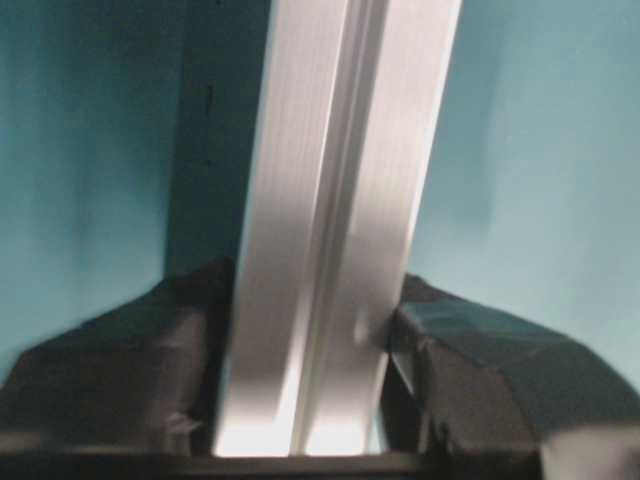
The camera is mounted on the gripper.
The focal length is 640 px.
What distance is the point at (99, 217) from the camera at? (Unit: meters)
0.160
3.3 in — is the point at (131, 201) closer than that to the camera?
no
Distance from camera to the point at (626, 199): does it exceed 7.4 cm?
yes
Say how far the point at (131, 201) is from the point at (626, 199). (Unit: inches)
5.2
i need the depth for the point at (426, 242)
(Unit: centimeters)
17.2
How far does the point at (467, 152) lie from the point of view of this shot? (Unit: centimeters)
16.6
